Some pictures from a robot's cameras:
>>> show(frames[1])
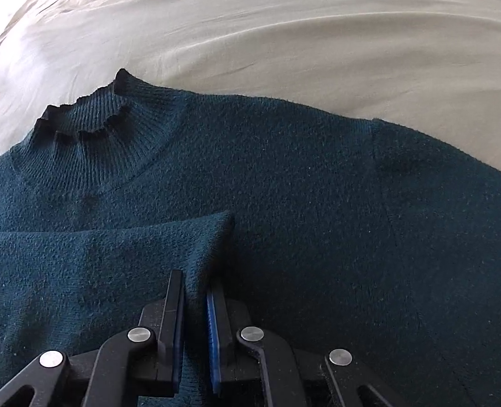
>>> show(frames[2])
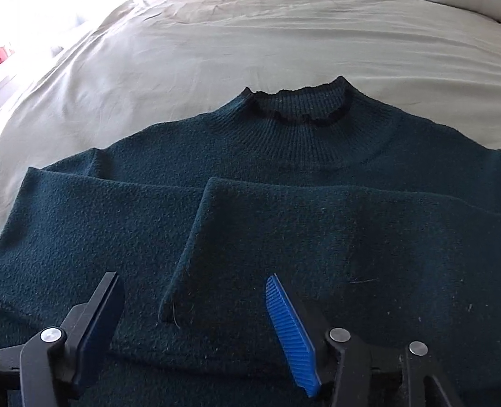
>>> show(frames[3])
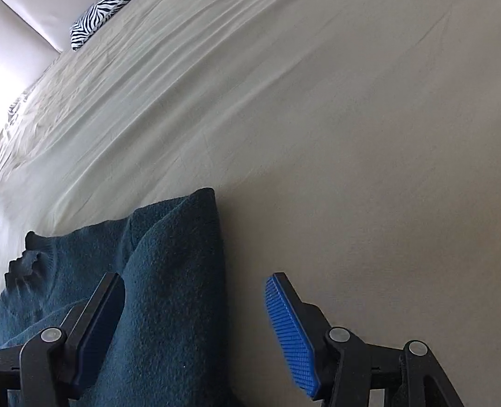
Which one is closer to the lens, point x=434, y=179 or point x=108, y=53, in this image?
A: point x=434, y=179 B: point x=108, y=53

A

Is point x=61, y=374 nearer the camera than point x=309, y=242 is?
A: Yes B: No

A

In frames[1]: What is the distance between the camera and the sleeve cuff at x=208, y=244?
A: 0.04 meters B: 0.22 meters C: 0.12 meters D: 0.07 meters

C

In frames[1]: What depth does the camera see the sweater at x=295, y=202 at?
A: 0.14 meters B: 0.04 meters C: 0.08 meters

A

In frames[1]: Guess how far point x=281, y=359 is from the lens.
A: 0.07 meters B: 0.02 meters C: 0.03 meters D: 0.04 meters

A

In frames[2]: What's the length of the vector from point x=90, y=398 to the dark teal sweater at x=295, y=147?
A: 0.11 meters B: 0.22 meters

B

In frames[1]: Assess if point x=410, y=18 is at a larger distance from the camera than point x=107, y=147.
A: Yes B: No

A

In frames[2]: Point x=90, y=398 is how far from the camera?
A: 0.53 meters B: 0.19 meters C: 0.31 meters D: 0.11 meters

D

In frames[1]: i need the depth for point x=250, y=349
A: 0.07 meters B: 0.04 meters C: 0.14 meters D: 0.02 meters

A

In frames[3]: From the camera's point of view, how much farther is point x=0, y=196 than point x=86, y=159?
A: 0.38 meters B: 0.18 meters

B

